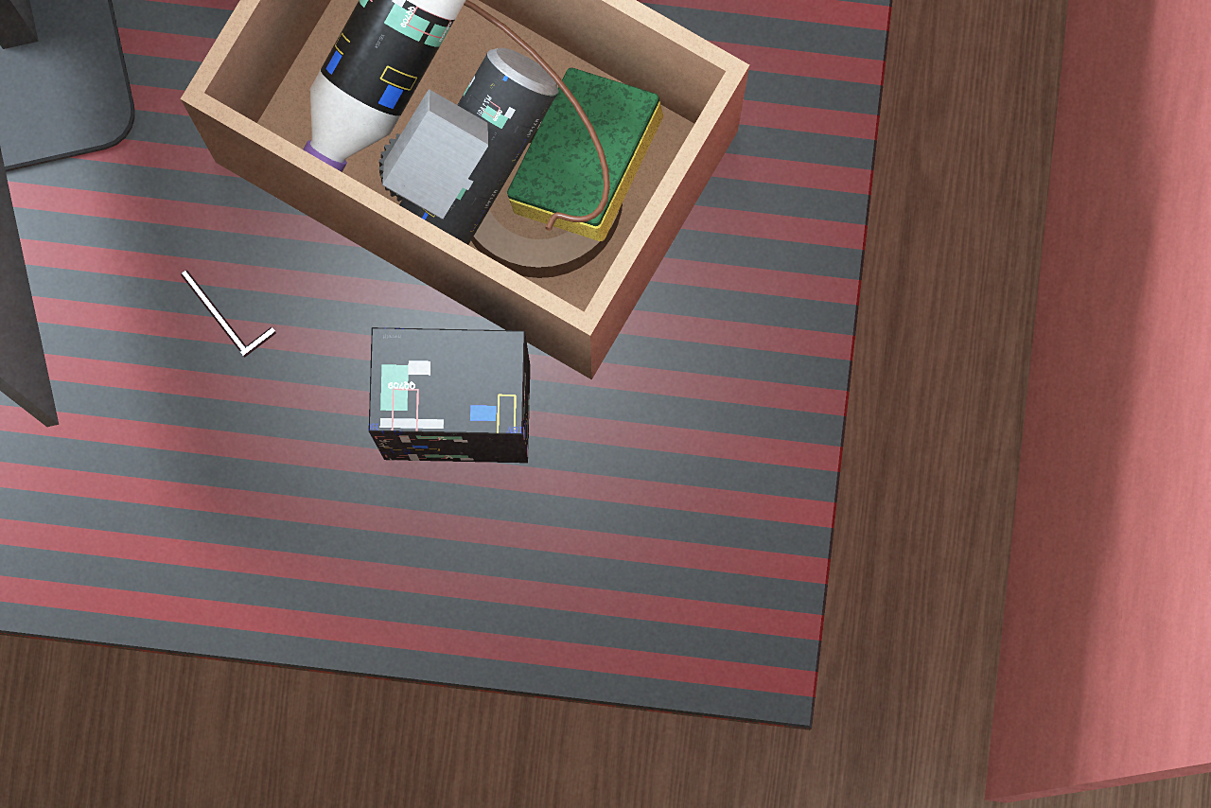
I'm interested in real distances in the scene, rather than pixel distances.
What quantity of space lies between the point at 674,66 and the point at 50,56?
0.450 meters

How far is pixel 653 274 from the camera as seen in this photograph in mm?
2614

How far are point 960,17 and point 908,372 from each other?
0.335 metres

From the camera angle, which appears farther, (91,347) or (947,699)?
(947,699)

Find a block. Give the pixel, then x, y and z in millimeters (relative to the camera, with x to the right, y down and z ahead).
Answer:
(435, 154), at (-109, -159, 2435)

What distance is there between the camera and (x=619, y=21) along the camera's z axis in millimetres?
2445

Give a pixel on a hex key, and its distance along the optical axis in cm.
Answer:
(222, 320), 260.8 cm

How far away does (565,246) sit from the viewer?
256.7cm

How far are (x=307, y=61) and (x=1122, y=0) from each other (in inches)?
30.19

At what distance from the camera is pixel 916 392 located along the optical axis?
3.486m

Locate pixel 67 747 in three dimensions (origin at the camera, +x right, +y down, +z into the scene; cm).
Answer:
(-48.7, 31.1, 344.7)

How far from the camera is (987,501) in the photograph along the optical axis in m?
3.474

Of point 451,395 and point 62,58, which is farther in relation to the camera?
point 62,58

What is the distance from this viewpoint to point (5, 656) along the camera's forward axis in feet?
11.342

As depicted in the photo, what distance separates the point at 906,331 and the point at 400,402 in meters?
1.140

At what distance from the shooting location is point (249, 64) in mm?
2493

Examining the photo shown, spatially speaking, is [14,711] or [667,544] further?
[14,711]

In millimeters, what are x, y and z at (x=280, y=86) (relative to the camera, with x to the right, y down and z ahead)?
(-224, -219, 2629)

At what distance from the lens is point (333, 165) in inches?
99.01
